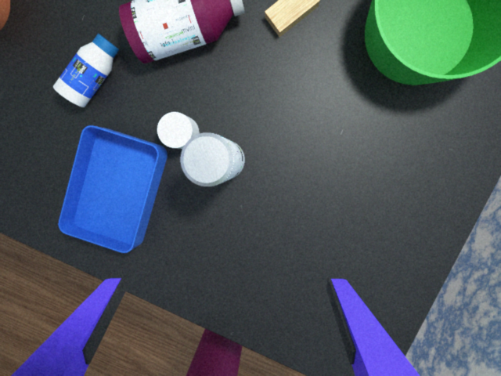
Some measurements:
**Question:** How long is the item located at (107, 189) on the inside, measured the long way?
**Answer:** 6 in

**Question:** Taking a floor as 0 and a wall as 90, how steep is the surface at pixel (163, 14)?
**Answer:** 7 deg

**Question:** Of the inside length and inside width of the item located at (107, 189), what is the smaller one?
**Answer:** 4 in

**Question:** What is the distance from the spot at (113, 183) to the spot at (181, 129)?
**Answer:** 5 in

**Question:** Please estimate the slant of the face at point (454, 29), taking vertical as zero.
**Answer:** 90 deg

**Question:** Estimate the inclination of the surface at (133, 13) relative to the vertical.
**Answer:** 77 deg

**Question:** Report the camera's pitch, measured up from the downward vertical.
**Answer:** 6 deg

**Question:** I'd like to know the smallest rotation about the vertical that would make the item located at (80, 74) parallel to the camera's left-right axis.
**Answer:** 51 deg

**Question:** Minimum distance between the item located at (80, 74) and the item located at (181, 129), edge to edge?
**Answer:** 4 in

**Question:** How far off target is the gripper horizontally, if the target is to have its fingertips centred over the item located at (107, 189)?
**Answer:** 8 in

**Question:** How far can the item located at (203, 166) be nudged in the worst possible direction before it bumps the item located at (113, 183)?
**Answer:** 2 in

